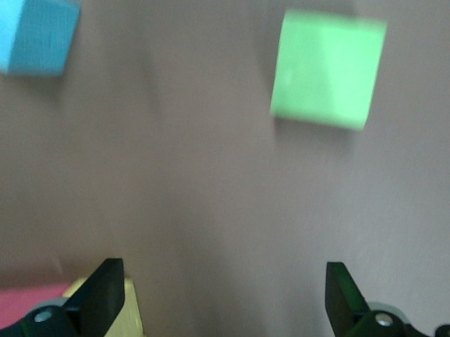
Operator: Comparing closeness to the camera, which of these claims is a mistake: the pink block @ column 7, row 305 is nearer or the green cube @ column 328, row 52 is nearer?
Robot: The pink block is nearer
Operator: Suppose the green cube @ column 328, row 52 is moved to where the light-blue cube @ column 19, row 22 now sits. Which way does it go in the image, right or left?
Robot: Left
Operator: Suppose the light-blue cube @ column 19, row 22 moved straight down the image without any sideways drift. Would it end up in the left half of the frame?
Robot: Yes
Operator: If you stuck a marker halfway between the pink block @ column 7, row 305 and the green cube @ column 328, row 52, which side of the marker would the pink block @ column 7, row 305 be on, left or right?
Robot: Left
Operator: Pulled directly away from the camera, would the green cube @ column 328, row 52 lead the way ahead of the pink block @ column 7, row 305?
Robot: No
